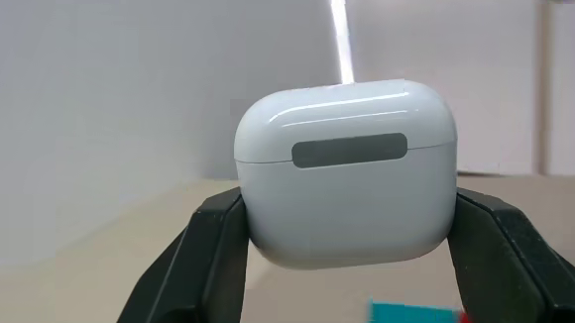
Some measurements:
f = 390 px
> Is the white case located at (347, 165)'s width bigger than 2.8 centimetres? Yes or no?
yes
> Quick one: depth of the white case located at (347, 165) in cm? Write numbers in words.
eight centimetres
